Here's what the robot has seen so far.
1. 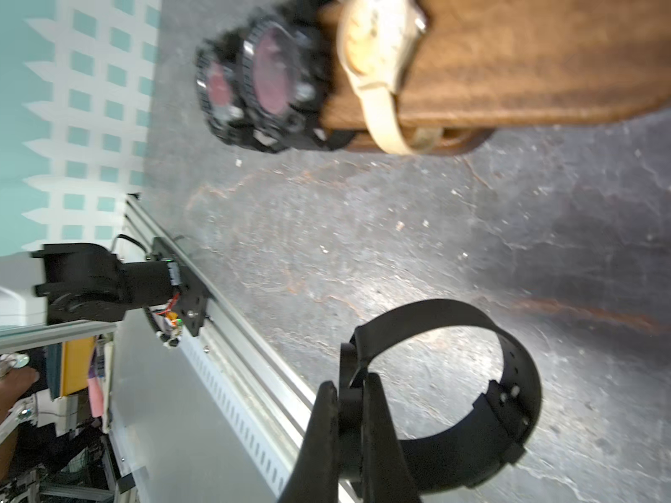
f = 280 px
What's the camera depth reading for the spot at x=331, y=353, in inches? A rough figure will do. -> 10 inches.
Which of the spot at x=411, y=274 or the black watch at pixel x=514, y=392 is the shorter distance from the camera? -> The black watch at pixel x=514, y=392.
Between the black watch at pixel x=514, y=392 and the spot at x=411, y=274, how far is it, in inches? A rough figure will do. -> 4 inches.
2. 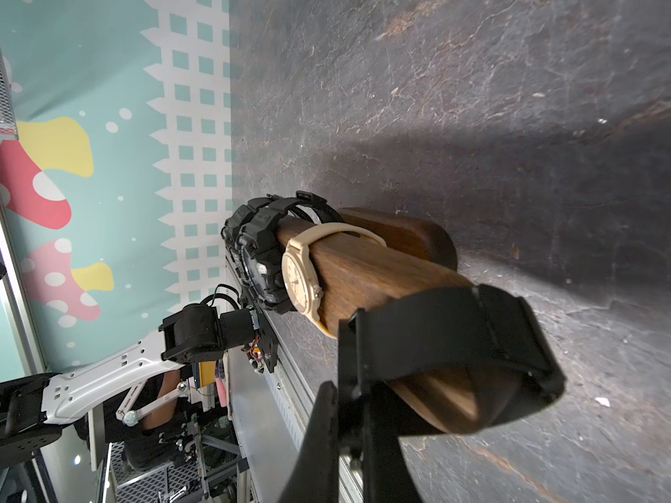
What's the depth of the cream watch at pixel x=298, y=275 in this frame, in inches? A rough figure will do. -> 6 inches.
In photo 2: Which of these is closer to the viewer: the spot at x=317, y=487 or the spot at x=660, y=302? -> The spot at x=317, y=487.
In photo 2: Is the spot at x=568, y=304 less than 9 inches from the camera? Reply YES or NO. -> YES.
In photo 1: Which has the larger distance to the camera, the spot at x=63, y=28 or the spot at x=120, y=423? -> The spot at x=120, y=423.
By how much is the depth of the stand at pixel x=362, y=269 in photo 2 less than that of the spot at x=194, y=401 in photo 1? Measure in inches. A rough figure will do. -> 12 inches.
